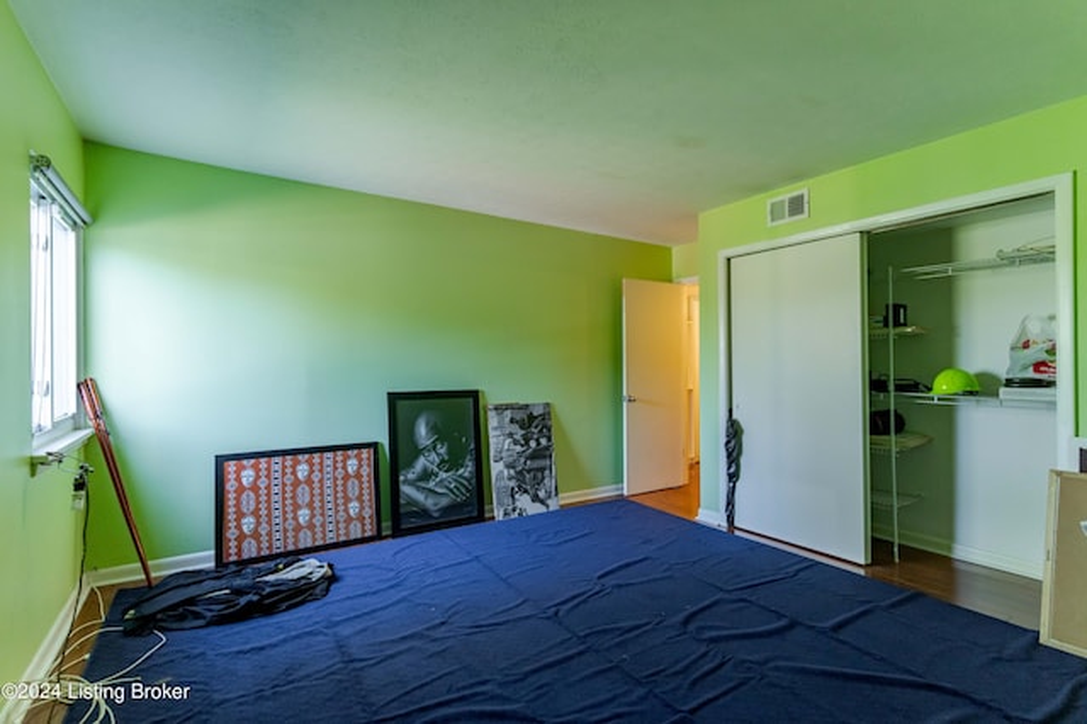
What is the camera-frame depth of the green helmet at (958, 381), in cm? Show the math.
Edge pixels: (932, 383), (979, 383)
Real size across the line of sight ≈ 28.7 cm
Apparent size = 979 − 932 = 47 px
Focal length ≈ 510 px
Distance from the camera = focal length × real size / apparent size = 510 × 28.7 / 47 = 311.4 cm
